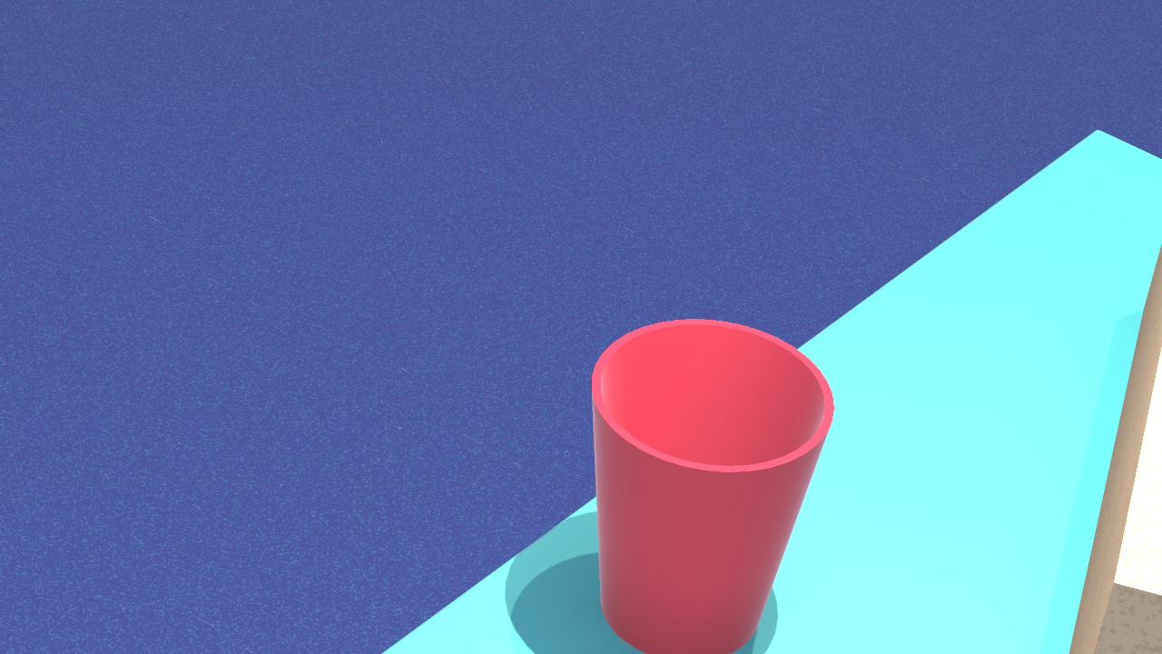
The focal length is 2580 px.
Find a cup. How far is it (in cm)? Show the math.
Location: (690, 517)
Edges: (595, 486), (808, 486)
Span in the image = 808 − 595 = 213 px
True span ≈ 7.1 cm
Depth = focal length × true span / span in the image = 2580 × 7.1 / 213 = 86.0 cm
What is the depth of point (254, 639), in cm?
219.3
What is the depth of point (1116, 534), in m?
0.751
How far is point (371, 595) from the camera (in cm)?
224.9
